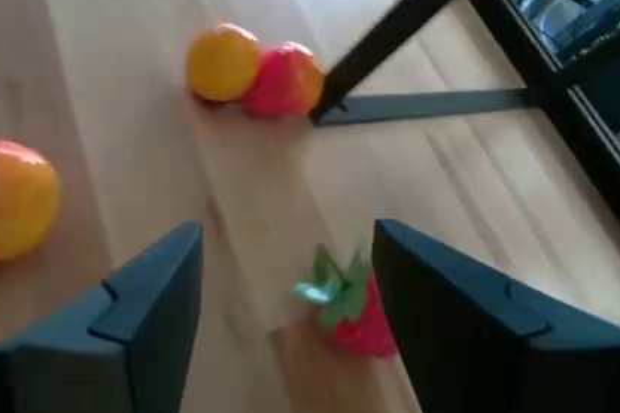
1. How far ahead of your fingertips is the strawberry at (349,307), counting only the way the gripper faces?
roughly 0.034 m
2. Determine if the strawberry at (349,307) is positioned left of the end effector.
no
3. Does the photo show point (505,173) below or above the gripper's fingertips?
above
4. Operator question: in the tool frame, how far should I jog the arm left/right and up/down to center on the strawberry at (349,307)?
0.021 m right, then 0.047 m down
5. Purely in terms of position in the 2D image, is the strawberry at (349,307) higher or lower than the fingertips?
lower
